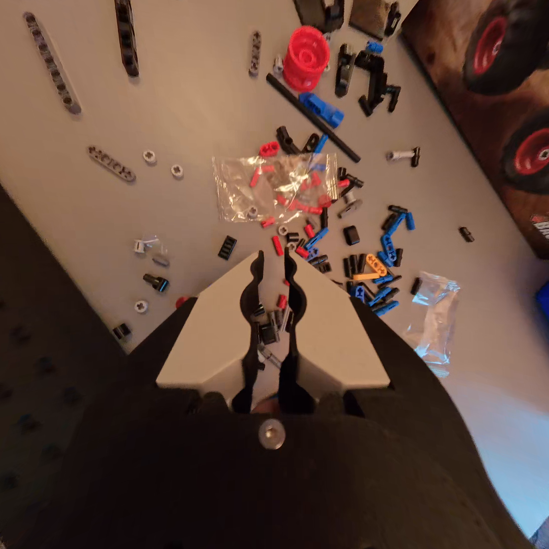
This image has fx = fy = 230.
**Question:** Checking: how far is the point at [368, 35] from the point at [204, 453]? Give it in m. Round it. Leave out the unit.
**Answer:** 0.29

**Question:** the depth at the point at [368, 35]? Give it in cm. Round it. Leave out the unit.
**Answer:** 19

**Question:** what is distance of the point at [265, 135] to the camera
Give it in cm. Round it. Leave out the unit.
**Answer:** 18

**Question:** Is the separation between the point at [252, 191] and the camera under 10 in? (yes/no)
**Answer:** Yes

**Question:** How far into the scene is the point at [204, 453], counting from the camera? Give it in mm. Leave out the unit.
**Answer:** 46

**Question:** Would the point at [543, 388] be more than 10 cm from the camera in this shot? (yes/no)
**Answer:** Yes

